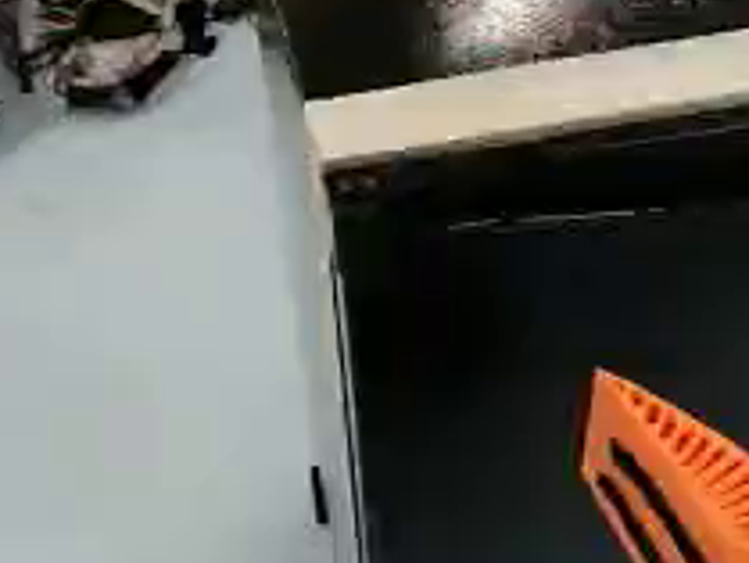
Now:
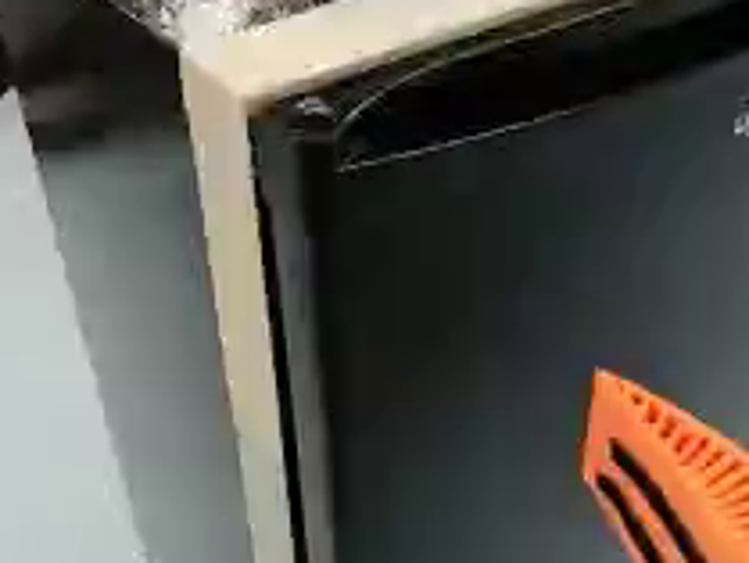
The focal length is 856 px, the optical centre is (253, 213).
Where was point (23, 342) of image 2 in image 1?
[272, 235]
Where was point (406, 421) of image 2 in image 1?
[439, 420]
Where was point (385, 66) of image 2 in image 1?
[451, 153]
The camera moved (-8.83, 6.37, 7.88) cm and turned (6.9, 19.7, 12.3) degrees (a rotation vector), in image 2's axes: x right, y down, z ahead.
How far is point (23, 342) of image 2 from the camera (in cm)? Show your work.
In image 1: (272, 235)
Lens distortion: small
Corrected for the turn = (272, 235) rotated by (-6.9, -19.7, -12.3) degrees = (-15, 371)
Parallax in x = -15 − 23 = -38 px
Pixels from centre = -15 − 253 = -268 px
Depth = (focal length × move right − pixels from centre × move ahead) / parallax = (856 × (-8.83) − (-268) × 7.88) / (-38) = (-7558.48 − (-2111.84)) / (-38) = -5446.64 / (-38) = 143.3 cm
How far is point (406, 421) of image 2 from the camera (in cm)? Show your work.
In image 1: (439, 420)
Lens distortion: small
Corrected for the turn = (439, 420) rotated by (-6.9, -19.7, -12.3) degrees = (196, 513)
Parallax in x = 196 − 406 = -210 px
Pixels from centre = 196 − 253 = -57 px
Depth = (focal length × move right − pixels from centre × move ahead) / parallax = (856 × (-8.83) − (-57) × 7.88) / (-210) = (-7558.48 − (-449.16)) / (-210) = -7109.32 / (-210) = 33.9 cm
